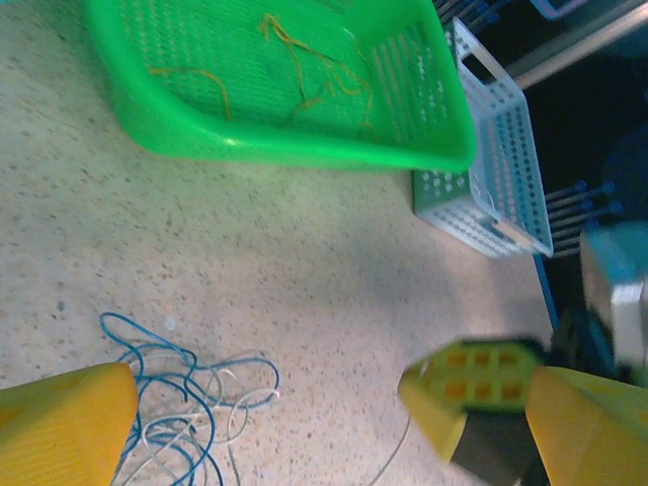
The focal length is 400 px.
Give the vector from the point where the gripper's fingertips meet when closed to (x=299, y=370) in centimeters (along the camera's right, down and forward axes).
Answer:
(-2.1, 6.7, 22.1)

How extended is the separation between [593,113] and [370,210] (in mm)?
546

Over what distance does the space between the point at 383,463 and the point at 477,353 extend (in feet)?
0.665

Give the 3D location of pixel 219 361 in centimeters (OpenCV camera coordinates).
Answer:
(-7.3, 8.3, 27.4)

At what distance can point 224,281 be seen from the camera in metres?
0.293

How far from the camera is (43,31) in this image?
25.7 centimetres

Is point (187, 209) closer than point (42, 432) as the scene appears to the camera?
No

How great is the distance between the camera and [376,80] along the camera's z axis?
1.594 ft

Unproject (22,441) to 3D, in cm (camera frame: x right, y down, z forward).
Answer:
(-4.7, 3.1, 6.2)

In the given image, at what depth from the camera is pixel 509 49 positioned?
28.80 inches

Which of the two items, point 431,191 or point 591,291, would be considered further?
point 431,191

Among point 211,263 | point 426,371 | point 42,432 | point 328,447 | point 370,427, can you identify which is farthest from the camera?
point 370,427

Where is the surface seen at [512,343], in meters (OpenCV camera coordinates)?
(0.094, 0.050, 0.195)

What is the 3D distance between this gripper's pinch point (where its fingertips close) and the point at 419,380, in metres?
0.113

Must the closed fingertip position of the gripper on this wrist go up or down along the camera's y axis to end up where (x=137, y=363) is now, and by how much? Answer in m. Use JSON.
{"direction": "down", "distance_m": 0.040}

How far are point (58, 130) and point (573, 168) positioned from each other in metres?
0.787

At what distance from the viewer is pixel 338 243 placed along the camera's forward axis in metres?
0.384

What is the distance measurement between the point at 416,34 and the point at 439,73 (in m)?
0.059

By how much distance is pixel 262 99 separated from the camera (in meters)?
0.363

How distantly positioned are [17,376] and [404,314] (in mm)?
327

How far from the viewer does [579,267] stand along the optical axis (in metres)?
0.699

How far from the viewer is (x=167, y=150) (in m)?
0.268

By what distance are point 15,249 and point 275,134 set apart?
6.25 inches

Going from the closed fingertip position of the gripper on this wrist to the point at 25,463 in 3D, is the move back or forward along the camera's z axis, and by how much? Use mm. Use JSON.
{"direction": "back", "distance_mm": 31}

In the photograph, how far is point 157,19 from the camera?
0.314 metres

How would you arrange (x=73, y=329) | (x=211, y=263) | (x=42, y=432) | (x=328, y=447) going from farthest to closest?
1. (x=328, y=447)
2. (x=211, y=263)
3. (x=73, y=329)
4. (x=42, y=432)
